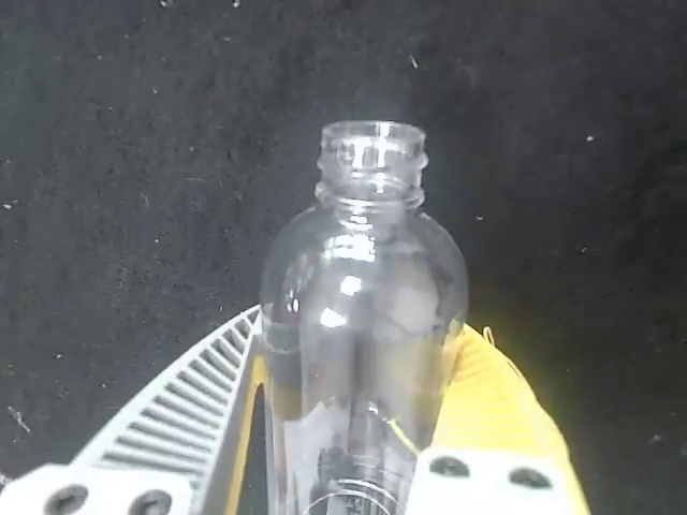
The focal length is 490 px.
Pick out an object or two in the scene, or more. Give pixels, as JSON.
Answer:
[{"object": "clear uncapped bottle", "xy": [366, 268]}]

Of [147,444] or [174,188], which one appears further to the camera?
[174,188]

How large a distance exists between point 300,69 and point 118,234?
7.3 centimetres

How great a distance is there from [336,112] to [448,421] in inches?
3.02

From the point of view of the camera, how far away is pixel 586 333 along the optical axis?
126 mm

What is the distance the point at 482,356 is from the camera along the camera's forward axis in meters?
0.108

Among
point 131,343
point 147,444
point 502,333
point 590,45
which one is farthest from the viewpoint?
point 131,343

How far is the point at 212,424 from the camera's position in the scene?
8.9 cm

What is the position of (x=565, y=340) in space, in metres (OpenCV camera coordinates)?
(0.061, 0.023, 0.128)

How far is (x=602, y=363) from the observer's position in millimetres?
127

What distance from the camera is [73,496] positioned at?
0.071 m

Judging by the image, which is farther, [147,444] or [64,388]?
[64,388]

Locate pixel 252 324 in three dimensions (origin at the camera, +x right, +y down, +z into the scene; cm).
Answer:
(-1.9, 1.8, 11.7)

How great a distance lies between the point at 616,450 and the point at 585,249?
0.058 metres

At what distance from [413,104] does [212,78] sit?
0.052 meters

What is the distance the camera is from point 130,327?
0.155 meters

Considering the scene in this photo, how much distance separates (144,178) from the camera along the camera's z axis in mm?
139

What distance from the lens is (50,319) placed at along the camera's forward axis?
160 mm
